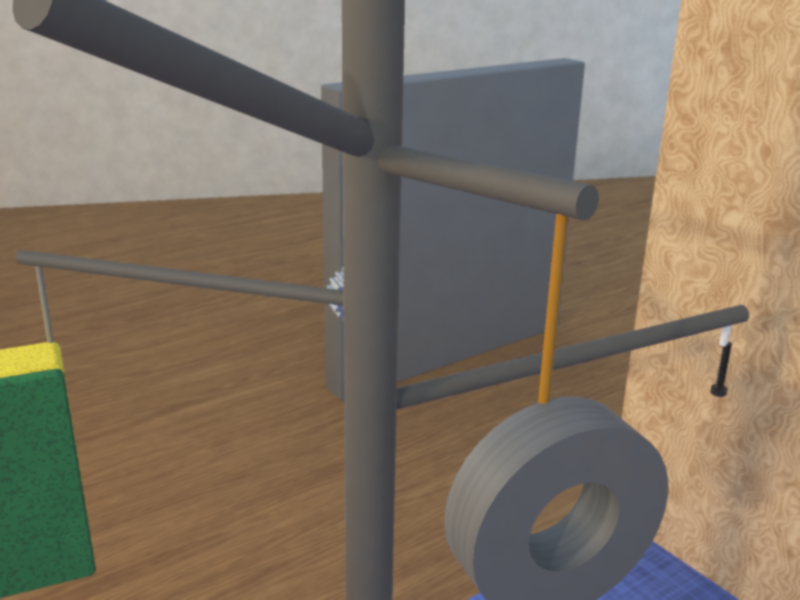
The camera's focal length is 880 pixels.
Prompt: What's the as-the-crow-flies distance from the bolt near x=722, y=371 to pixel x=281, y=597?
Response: roughly 1247 mm

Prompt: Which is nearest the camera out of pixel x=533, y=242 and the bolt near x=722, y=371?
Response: the bolt near x=722, y=371

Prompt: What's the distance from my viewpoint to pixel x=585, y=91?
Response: roughly 3699 mm

